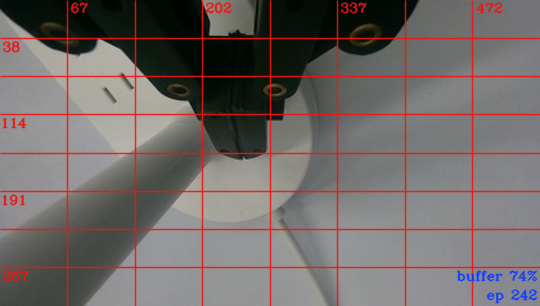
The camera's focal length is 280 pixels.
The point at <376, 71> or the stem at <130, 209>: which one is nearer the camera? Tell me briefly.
The closer one is the stem at <130, 209>.
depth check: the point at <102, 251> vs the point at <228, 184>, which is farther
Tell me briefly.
The point at <228, 184> lies farther out.
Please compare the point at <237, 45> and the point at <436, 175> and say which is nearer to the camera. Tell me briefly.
The point at <237, 45> is closest.
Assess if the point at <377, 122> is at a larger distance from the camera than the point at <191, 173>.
Yes
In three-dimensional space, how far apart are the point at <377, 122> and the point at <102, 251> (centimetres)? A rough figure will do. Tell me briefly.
Close to 13 cm.
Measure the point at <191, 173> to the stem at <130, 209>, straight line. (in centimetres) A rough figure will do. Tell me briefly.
I get 2 cm.
